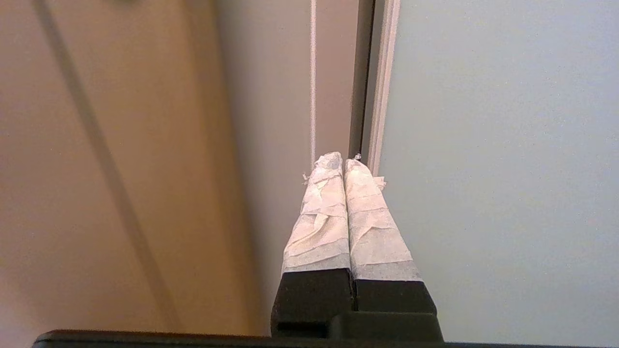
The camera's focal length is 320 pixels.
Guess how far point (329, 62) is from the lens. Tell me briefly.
From the lens, point (329, 62) is about 15.8 inches away.
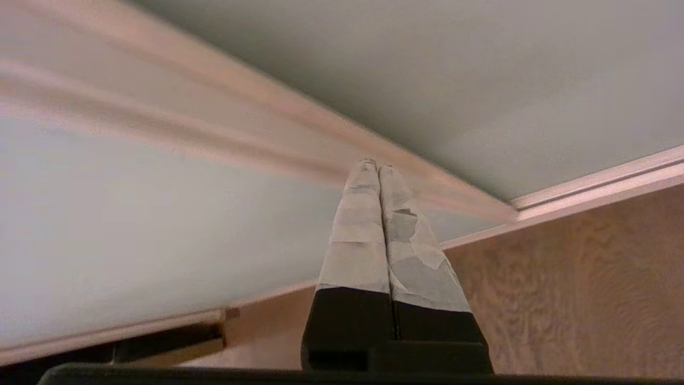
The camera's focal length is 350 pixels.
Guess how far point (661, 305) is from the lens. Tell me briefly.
From the lens, point (661, 305) is about 24.4 inches away.
